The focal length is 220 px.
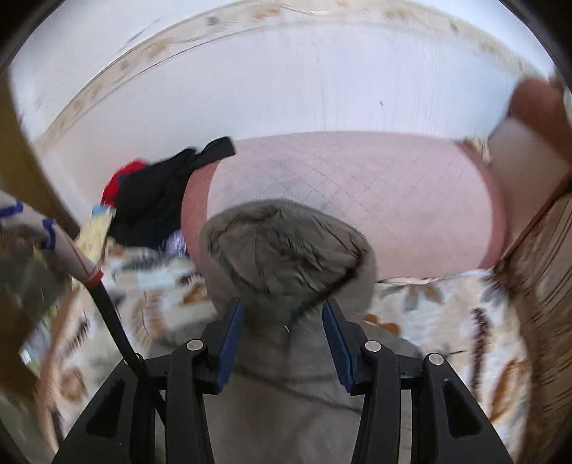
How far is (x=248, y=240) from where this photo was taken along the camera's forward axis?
1.056 ft

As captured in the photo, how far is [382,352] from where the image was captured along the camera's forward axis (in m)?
0.07

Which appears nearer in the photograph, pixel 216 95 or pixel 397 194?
pixel 397 194

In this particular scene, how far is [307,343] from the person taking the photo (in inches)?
13.06

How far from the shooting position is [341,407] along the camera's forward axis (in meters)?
0.23

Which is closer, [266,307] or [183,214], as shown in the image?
[266,307]

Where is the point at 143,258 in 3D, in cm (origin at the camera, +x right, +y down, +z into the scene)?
(-36.8, 3.1, 49.6)

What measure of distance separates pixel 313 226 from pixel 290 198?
0.15m

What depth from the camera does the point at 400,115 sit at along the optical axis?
0.44 m

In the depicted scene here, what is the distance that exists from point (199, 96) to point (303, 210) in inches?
18.94

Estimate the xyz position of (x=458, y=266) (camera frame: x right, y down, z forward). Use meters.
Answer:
(0.403, 0.045, 0.383)

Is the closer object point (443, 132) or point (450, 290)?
point (450, 290)

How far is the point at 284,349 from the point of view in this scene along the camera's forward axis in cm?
33.6

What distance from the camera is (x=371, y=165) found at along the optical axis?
1.250ft

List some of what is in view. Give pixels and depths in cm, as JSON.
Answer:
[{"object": "cushion", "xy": [357, 199], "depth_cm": 37.2}, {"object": "white tiled wall", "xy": [286, 89], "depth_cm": 43.9}, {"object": "jacket", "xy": [286, 410], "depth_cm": 23.2}, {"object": "hood", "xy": [286, 246], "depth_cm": 30.7}, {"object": "blanket", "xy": [429, 314], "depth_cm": 35.4}]

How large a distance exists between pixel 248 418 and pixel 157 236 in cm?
49.2

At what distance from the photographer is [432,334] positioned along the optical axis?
1.062 feet

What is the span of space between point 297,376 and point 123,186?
0.71m
